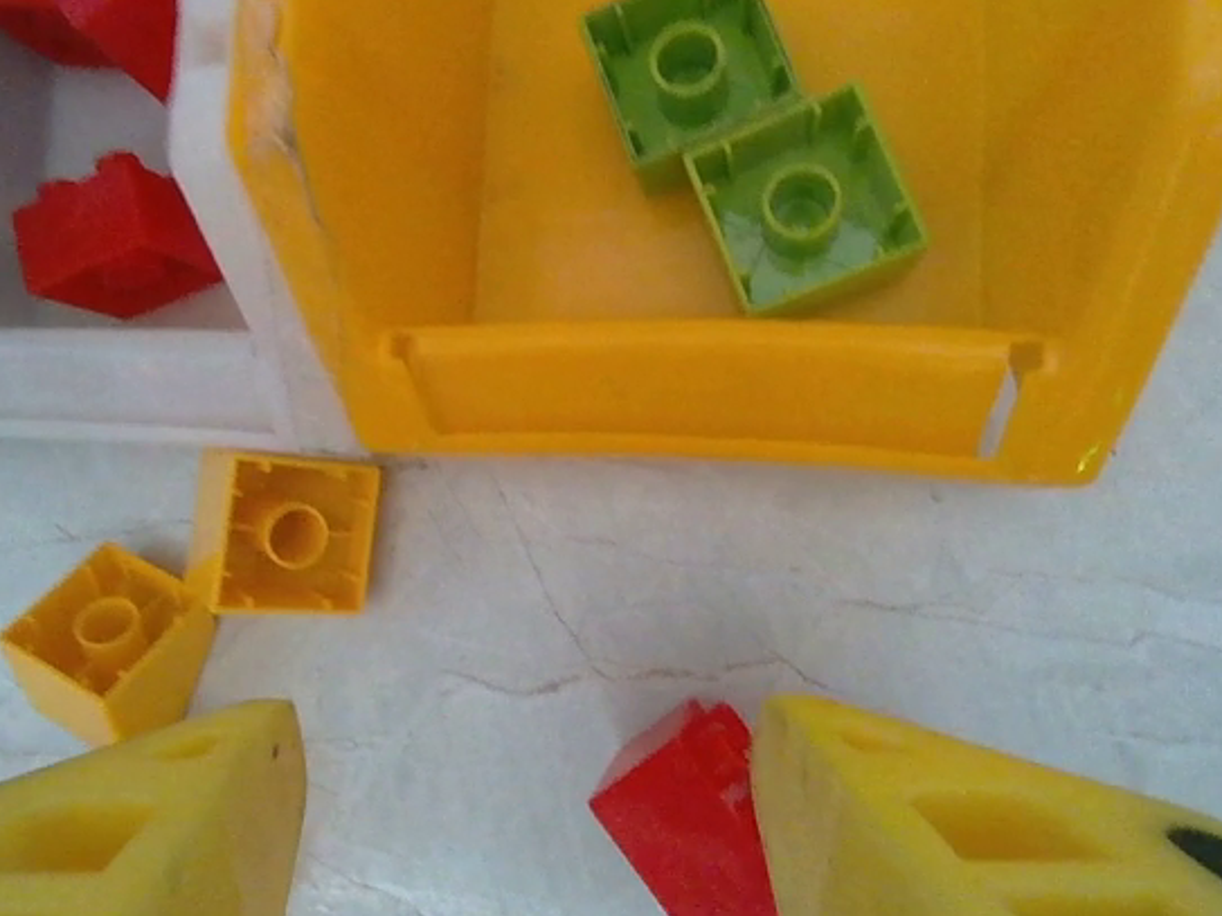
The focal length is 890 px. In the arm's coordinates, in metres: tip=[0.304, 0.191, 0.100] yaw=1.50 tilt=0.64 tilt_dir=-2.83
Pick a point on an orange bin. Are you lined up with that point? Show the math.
Orange bin: pixel (1034, 25)
Spot straight below the gripper: (644, 638)
Offset right in the picture ~ 0.068 m
Offset up in the picture ~ 0.098 m
Picture right, in the arm's axes = (cos(yaw), sin(yaw)) = (cos(1.50), sin(1.50)) = (0.071, 0.997)
Picture up, in the arm's axes = (-sin(yaw), cos(yaw)) = (-0.997, 0.071)
Move = offset right * picture right + offset up * picture up = 0.068 * (0.071, 0.997) + 0.098 * (-0.997, 0.071) = (-0.093, 0.075) m
Goal = tip + move = (0.304, 0.191) + (-0.093, 0.075) = (0.211, 0.266) m
Distance to move = sqrt((-0.093)**2 + 0.075**2) = 0.119 m
Lined up (within 0.02 m)? 0.119 >= 0.02, so no
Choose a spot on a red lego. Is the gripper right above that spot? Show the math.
Red lego: pixel (109, 244)
Spot straight below the gripper: (644, 638)
Offset right in the picture ~ -0.102 m
Offset up in the picture ~ 0.082 m
Picture right, in the arm's axes = (cos(yaw), sin(yaw)) = (cos(1.50), sin(1.50)) = (0.071, 0.997)
Picture up, in the arm's axes = (-sin(yaw), cos(yaw)) = (-0.997, 0.071)
Move = offset right * picture right + offset up * picture up = -0.102 * (0.071, 0.997) + 0.082 * (-0.997, 0.071) = (-0.089, -0.096) m
Goal = tip + move = (0.304, 0.191) + (-0.089, -0.096) = (0.215, 0.095) m
Distance to move = sqrt((-0.089)**2 + (-0.096)**2) = 0.131 m
Lined up (within 0.02 m)? 0.131 >= 0.02, so no
